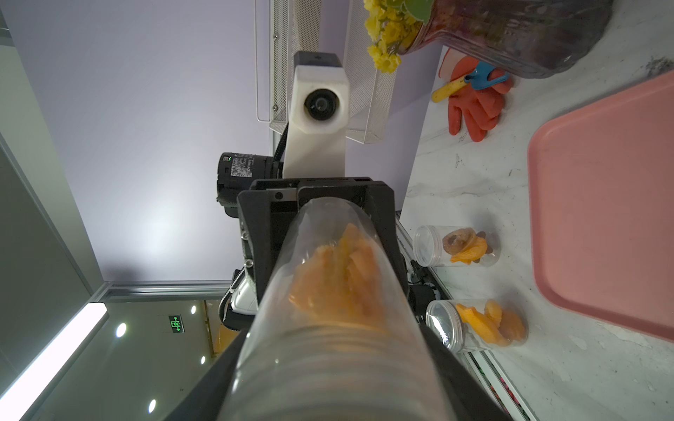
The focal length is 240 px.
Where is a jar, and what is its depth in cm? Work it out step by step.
Pixel: (441, 243)
Opposite edges: (456, 226), (456, 266)
Span in the image = 266 - 226 = 40 px
Physical span ≈ 6.6 cm
Distance from the camera = focal length × physical span / span in the image = 240 × 6.6 / 40 = 39.6 cm
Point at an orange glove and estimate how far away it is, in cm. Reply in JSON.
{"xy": [481, 104], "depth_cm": 41.7}
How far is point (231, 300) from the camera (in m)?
0.424
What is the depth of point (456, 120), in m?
0.488
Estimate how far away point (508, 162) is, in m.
0.377
